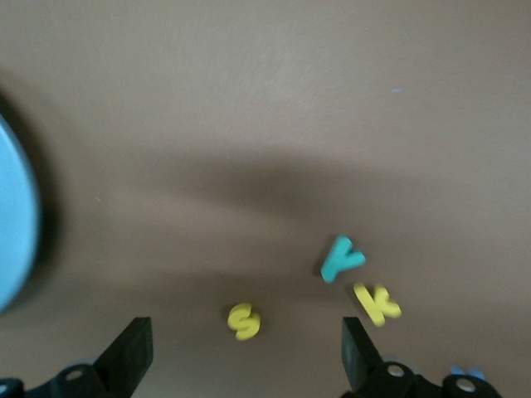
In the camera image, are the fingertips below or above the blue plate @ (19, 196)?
below
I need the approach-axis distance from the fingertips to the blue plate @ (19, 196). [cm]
approx. 4.7 centimetres
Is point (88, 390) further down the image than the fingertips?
yes
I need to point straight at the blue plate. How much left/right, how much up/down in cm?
15.0 centimetres left; 6.2 centimetres up
